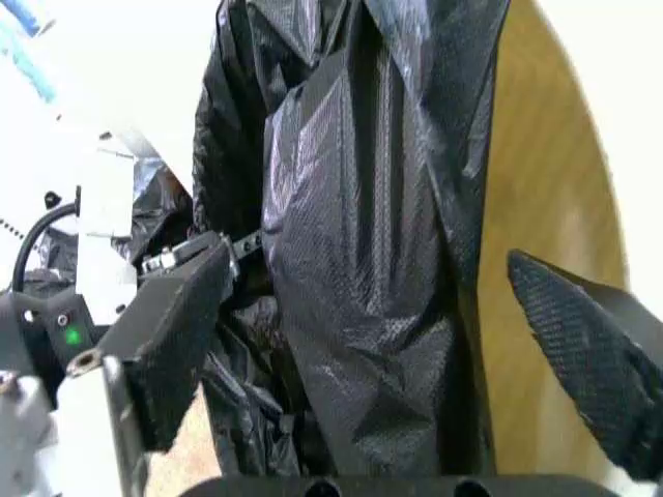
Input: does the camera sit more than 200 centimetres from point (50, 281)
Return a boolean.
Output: false
